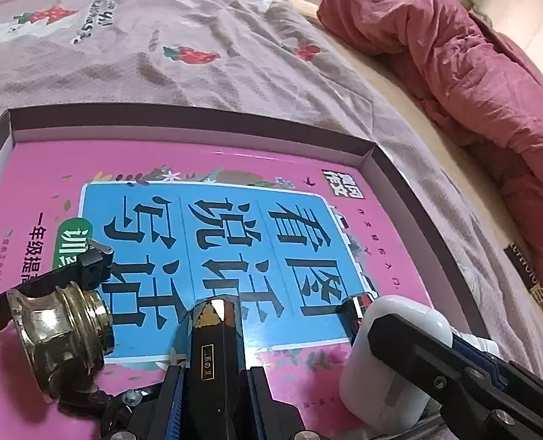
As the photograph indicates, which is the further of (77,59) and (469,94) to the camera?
(469,94)

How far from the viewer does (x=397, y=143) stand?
0.408 metres

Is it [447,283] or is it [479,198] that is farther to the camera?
[479,198]

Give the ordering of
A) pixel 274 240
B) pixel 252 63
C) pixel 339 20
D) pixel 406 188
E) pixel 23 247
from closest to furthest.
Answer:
pixel 23 247
pixel 274 240
pixel 406 188
pixel 252 63
pixel 339 20

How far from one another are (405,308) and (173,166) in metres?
0.166

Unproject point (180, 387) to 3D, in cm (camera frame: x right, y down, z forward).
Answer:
(-2.9, 5.5, 9.6)

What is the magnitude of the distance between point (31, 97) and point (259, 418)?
30.7 centimetres

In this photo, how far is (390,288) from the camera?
211mm

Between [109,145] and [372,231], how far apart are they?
7.86 inches

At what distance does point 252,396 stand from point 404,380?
0.217 feet

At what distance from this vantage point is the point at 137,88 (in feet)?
0.931

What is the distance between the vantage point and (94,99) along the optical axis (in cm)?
25.4

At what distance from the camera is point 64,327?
0.087 meters

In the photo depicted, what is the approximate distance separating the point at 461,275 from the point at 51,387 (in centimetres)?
24.4

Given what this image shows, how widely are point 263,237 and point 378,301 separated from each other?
0.083 m

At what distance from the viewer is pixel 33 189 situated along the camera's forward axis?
0.529ft

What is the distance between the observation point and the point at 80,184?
0.177m

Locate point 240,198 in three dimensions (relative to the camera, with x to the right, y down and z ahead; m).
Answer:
(-0.020, -0.014, 0.214)

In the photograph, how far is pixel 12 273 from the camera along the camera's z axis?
12.3 centimetres

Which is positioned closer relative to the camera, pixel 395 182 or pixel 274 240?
pixel 274 240

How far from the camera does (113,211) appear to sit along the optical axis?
17.2cm

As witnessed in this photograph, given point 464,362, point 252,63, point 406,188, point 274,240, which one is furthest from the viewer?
point 252,63

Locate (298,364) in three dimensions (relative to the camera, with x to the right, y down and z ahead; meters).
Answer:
(0.014, 0.068, 0.148)
